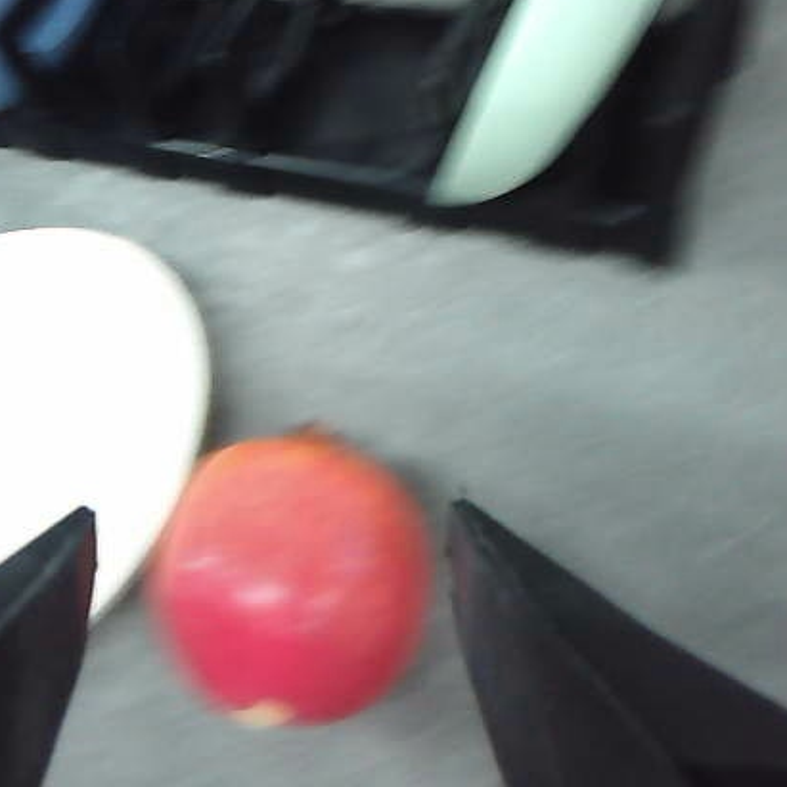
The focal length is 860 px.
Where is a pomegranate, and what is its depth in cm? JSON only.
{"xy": [293, 558], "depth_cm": 21.9}
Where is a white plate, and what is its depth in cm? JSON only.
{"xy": [16, 383], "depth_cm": 37.4}
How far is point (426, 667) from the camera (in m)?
0.262
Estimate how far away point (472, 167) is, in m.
0.251
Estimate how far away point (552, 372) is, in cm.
30.0
